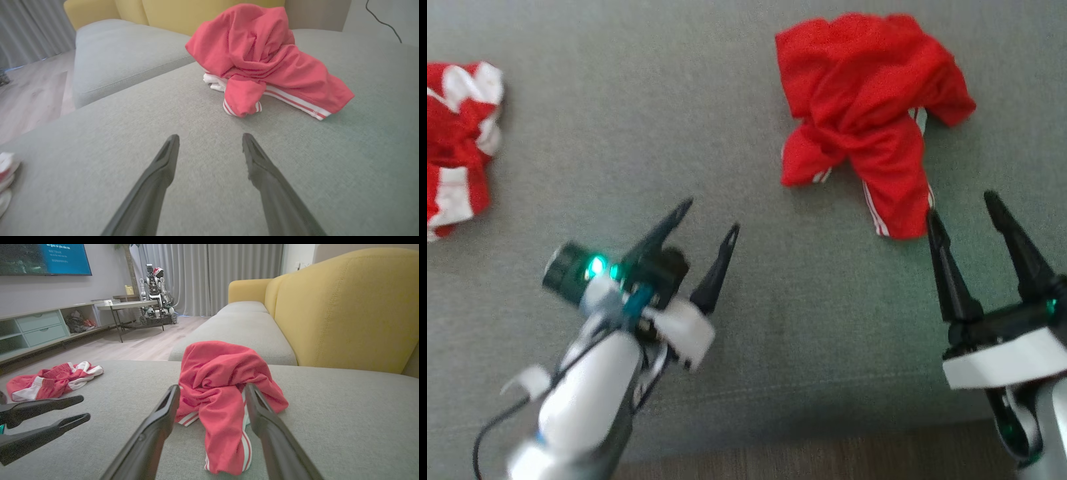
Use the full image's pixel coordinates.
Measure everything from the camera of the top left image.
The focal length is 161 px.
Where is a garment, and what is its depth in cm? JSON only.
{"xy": [261, 62], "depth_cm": 20.5}
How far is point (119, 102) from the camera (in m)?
0.30
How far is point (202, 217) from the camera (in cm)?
13.9
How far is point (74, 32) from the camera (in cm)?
259.9
